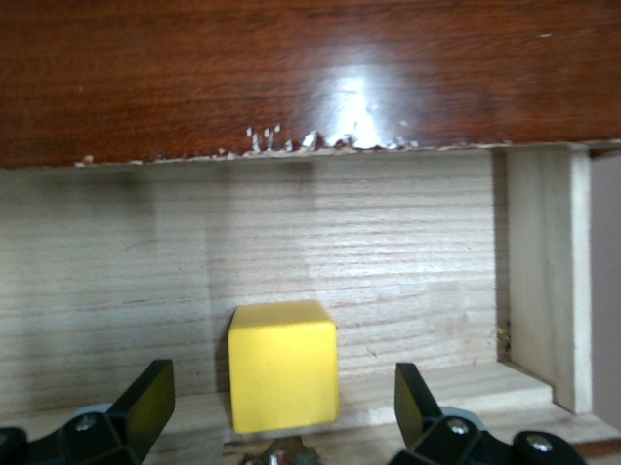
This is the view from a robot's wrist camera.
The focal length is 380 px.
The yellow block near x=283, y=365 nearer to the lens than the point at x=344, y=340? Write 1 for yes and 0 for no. 1
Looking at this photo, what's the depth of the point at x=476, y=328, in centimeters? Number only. 23.4
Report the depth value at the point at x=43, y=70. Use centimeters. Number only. 12.1
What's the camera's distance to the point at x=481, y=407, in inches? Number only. 7.8
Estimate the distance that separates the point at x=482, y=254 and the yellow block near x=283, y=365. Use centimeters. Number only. 14.1
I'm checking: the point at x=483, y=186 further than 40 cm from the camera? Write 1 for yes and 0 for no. 0
